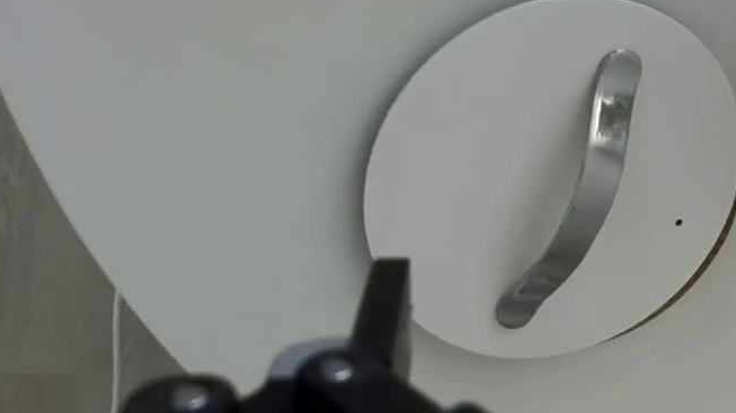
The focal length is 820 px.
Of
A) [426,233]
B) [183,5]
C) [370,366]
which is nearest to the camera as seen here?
[370,366]

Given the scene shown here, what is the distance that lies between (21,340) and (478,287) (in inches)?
37.32

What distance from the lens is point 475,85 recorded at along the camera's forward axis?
383mm

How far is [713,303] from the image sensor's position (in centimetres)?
48.8

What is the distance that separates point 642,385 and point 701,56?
223 millimetres

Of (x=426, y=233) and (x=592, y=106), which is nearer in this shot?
(x=592, y=106)

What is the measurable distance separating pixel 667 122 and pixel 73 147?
0.923 feet

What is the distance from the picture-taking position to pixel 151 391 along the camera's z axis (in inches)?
4.42

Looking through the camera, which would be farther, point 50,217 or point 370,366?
point 50,217

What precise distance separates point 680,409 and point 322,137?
1.028 ft

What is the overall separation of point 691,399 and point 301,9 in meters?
0.36

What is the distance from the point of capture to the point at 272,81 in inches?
14.78

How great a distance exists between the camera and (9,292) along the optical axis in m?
1.17

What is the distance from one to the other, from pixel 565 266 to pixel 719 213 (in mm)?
107

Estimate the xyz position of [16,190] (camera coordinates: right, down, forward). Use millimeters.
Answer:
(-437, -20, 1102)

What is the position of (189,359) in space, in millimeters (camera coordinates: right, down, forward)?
(-89, 78, 435)

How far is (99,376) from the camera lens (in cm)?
125.9

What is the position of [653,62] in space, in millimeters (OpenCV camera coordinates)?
(141, -72, 391)

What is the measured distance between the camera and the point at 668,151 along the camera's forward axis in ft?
1.36

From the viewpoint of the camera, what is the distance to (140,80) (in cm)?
36.5

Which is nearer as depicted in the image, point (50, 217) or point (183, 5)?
point (183, 5)

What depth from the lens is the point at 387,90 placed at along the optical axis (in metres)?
0.39

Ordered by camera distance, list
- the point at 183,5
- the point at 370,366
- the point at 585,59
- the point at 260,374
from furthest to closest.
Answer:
the point at 260,374, the point at 585,59, the point at 183,5, the point at 370,366
